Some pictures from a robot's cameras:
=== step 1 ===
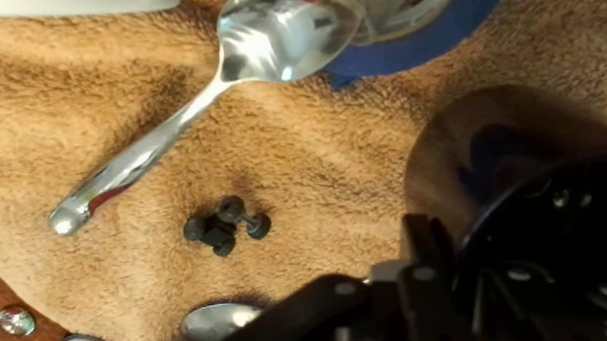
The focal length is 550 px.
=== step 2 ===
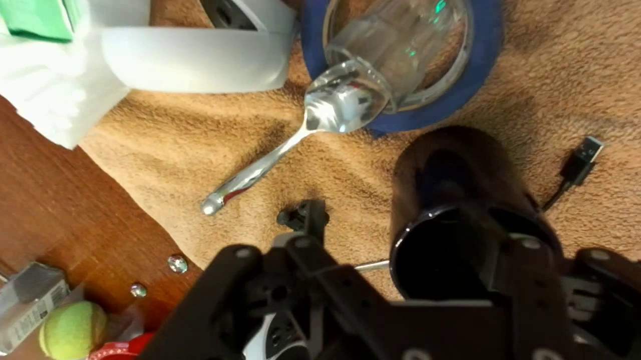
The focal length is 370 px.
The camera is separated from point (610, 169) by 24 cm.
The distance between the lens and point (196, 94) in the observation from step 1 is 22 cm.
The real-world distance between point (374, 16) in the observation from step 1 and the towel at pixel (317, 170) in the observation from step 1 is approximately 10 cm.
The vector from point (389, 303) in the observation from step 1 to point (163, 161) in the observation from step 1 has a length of 17 cm.
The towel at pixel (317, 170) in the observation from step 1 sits 26 cm from the camera.
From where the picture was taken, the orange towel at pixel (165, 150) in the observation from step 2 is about 29 cm away.
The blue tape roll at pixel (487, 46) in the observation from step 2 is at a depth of 19 cm.
